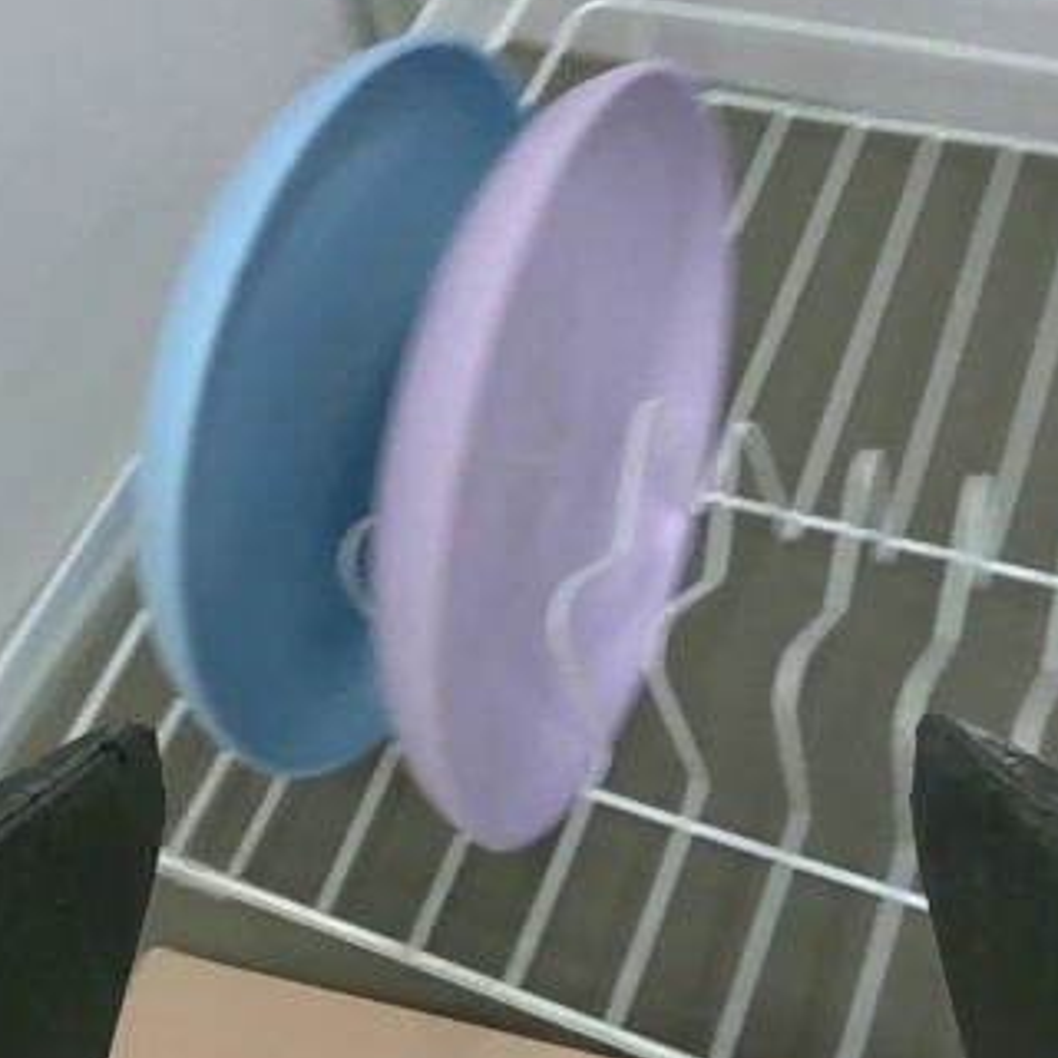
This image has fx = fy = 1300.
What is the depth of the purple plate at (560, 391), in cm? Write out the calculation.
Real size ≈ 17.7 cm
Edges: (457, 829), (638, 63)
Size in the image = √((638 - 457)² + (829 - 63)²) = 787 px
Depth = focal length × real size / size in the image = 1300 × 17.7 / 787 = 29.2 cm
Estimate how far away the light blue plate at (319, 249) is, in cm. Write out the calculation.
Real size ≈ 16.7 cm
Edges: (226, 740), (379, 43)
Size in the image = √((379 - 226)² + (740 - 43)²) = 714 px
Depth = focal length × real size / size in the image = 1300 × 16.7 / 714 = 30.4 cm
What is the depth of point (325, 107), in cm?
28.1
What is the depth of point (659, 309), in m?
0.361
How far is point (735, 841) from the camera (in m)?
0.377
